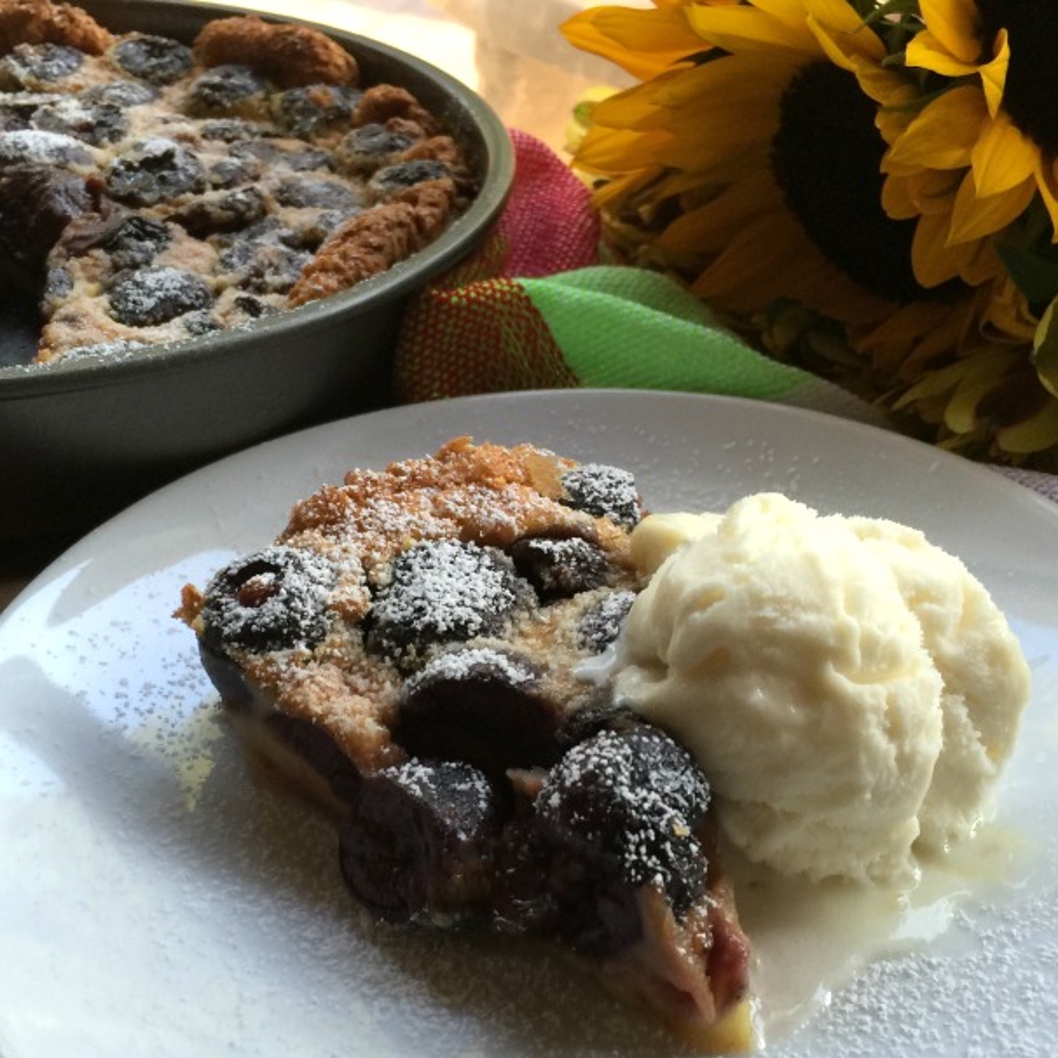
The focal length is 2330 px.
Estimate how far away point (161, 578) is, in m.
0.417
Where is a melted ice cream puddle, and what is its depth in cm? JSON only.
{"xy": [856, 922], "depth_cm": 35.8}
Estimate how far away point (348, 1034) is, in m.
0.343
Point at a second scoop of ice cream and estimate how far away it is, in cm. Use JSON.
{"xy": [824, 681], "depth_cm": 34.8}
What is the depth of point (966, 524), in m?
0.429
